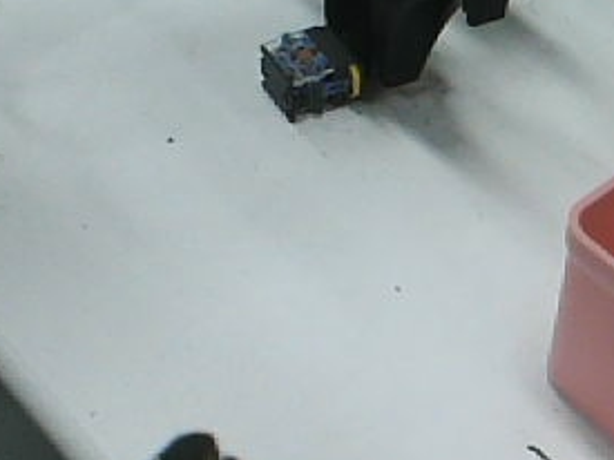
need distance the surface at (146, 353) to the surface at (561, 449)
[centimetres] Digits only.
17.6

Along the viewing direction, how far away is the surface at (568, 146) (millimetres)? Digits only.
563

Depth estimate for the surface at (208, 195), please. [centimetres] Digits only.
53.0

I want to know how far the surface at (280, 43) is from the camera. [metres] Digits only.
0.555

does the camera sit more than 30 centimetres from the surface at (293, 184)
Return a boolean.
True

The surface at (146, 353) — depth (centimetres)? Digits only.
47.1

